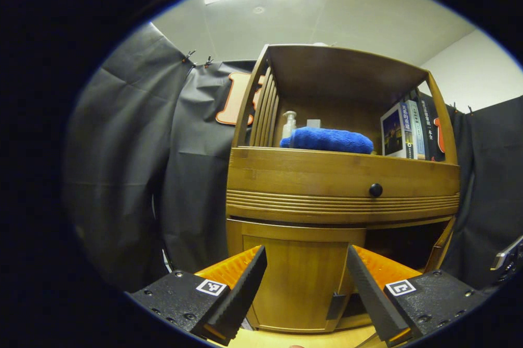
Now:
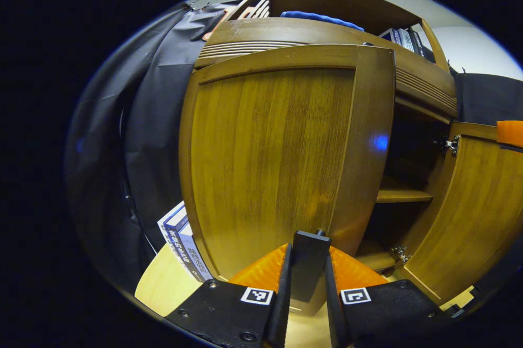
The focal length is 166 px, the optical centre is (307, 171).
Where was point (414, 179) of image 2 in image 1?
[420, 260]
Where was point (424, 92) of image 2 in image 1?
[427, 209]
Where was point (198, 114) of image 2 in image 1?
hidden
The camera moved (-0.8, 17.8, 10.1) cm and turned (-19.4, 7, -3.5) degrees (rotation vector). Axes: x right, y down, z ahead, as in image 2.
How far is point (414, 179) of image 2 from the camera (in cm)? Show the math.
Same point in image 1: (420, 260)
Lens distortion: too large to triangulate
Estimated depth ≈ 41.0 cm
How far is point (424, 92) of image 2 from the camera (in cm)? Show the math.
Same point in image 1: (427, 209)
Lens distortion: too large to triangulate
Estimated depth ≈ 23.0 cm
